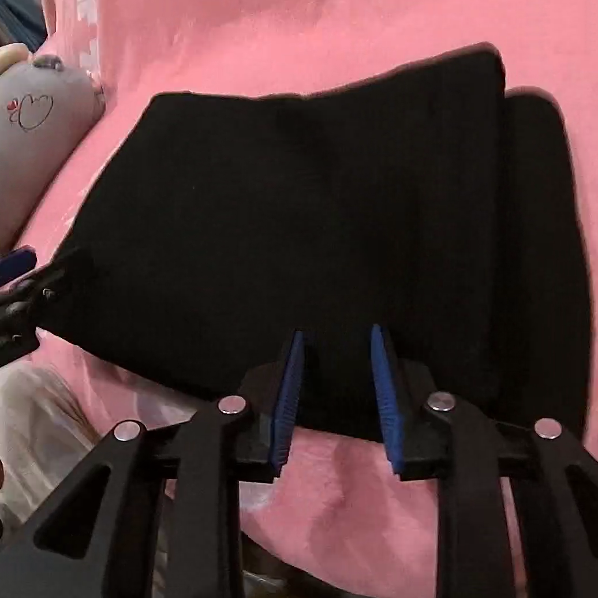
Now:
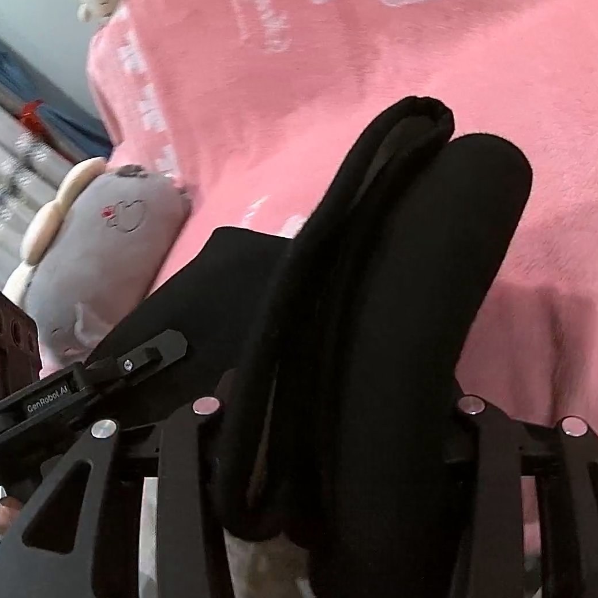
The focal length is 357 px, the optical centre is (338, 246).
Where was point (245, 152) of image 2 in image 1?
[171, 57]
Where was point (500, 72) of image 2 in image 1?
[491, 26]
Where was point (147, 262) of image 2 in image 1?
[41, 167]
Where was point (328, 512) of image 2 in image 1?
on the gripper
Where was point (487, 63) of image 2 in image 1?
[476, 14]
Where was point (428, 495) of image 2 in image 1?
on the gripper
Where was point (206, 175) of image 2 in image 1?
[126, 77]
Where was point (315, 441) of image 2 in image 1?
moved
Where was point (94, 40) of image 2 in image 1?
out of view
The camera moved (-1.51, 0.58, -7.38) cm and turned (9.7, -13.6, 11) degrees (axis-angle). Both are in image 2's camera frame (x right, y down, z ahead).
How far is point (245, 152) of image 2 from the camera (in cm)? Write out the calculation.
Match in image 1: (171, 57)
Lens distortion: too large to triangulate
Depth by eye ~ 63.7 cm
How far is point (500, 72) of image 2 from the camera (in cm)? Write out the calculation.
Match in image 1: (491, 26)
Lens distortion: too large to triangulate
Depth by eye ~ 31.6 cm
